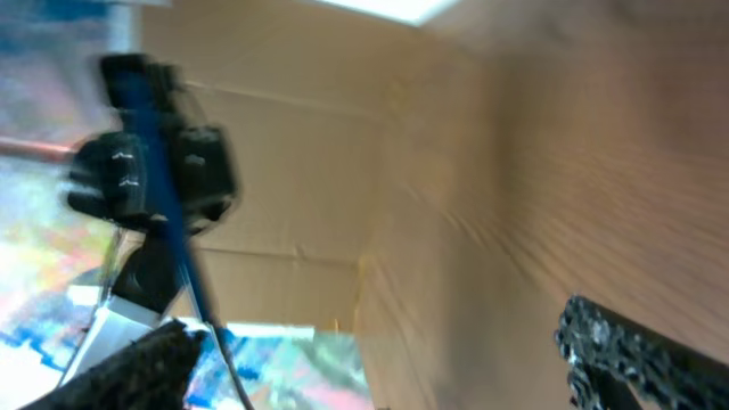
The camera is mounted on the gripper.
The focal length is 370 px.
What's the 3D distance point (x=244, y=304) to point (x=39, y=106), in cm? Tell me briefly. Just about 63.9 cm.
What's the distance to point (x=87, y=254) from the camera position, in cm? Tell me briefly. Estimated at 89.3 cm.
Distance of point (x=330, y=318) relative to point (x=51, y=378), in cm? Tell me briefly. roughly 74.5 cm
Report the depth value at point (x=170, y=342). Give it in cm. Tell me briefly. The camera is 8.6 cm from point (x=170, y=342).
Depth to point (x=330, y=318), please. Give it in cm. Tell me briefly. Roughly 103.5 cm.
